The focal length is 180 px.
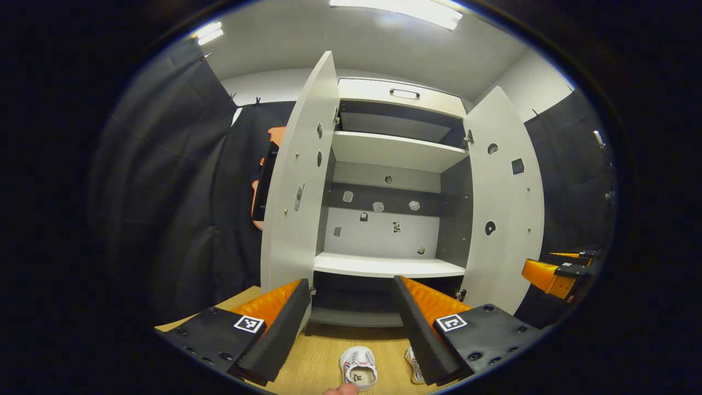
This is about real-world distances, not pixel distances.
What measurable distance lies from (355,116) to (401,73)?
1.732 metres

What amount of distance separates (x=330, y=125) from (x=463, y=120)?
1.538 ft

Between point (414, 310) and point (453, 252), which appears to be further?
point (453, 252)

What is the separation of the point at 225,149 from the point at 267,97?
76.2 cm

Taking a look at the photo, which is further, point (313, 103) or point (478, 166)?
point (478, 166)

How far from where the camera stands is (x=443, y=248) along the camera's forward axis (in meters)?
0.636

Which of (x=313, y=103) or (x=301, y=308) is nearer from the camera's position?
(x=301, y=308)

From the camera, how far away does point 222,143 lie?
31.33 inches

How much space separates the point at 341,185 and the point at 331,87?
0.459 metres

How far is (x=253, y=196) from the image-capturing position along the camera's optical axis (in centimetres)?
87.4

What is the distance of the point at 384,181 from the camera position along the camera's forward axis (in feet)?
2.443

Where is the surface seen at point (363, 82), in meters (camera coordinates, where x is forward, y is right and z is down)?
(0.518, 0.049, -0.509)

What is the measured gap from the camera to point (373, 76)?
1.558 meters

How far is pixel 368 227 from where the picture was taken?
73.3cm

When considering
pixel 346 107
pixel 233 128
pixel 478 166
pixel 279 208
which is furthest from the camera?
pixel 233 128

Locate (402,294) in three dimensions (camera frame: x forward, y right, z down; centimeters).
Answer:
(11.1, 4.0, 8.0)

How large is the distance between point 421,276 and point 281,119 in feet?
3.853

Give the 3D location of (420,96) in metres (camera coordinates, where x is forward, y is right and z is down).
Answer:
(0.487, 0.251, -0.423)

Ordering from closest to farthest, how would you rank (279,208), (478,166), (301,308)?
1. (301,308)
2. (279,208)
3. (478,166)

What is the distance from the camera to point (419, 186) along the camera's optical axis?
0.738m

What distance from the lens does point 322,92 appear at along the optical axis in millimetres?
316

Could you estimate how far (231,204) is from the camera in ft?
2.741

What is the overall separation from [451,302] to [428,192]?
0.719 meters
